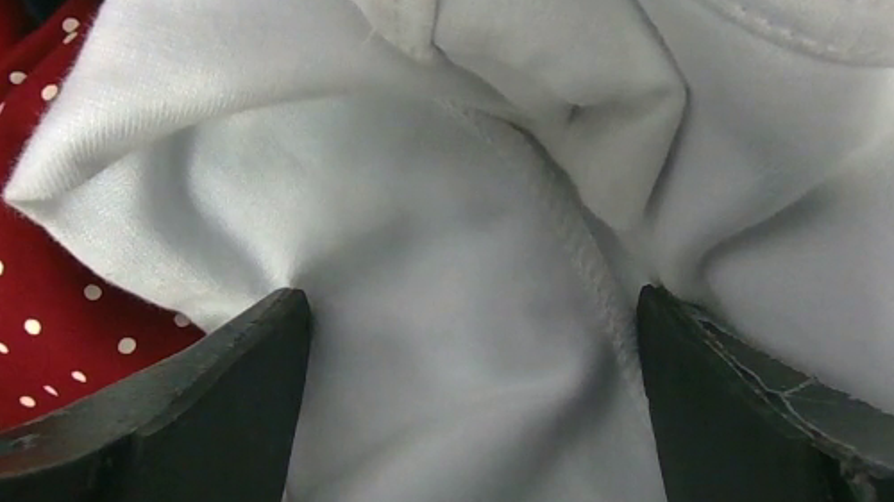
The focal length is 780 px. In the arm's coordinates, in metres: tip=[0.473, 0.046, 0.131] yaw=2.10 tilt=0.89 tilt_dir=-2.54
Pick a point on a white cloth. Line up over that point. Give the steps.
White cloth: at (837, 15)
Where the gripper would land: (470, 302)
Gap right in the image ≈ 0.055 m
Gap up in the image ≈ 0.044 m
Image right, in the arm's axes = (cos(yaw), sin(yaw)) = (cos(2.10), sin(2.10)) = (-0.505, 0.863)
Image up, in the arm's axes = (-sin(yaw), cos(yaw)) = (-0.863, -0.505)
Move = gap right * image right + gap up * image up = 0.055 * (-0.505, 0.863) + 0.044 * (-0.863, -0.505) = (-0.066, 0.025) m
Target = tip + move = (0.473, 0.046) + (-0.066, 0.025) = (0.407, 0.071) m
Length of the move = sqrt((-0.066)^2 + 0.025^2) = 0.071 m
Lined up before moving (within 0.02 m)? 0.071 >= 0.02, so no
